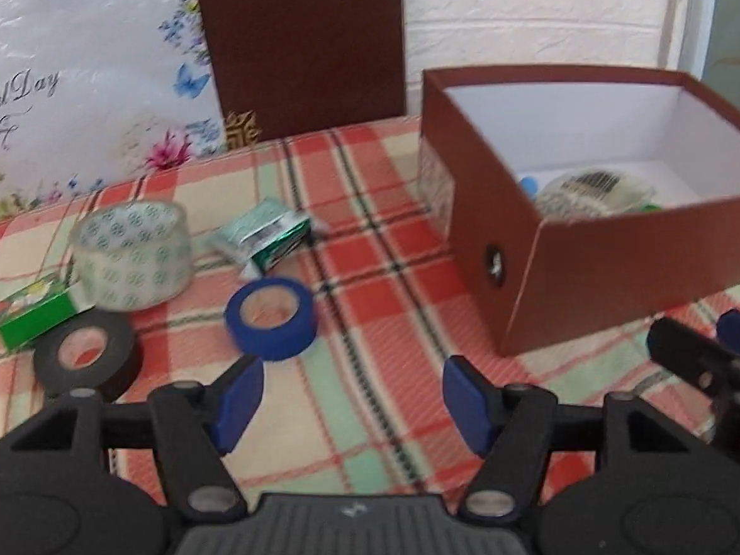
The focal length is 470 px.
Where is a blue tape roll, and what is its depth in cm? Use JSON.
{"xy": [280, 343], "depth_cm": 25.8}
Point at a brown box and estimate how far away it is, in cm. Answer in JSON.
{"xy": [616, 277], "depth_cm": 22.0}
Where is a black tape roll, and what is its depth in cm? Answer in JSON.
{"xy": [92, 351], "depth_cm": 25.2}
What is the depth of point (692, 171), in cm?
35.1
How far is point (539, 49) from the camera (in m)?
0.525
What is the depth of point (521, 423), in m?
0.082
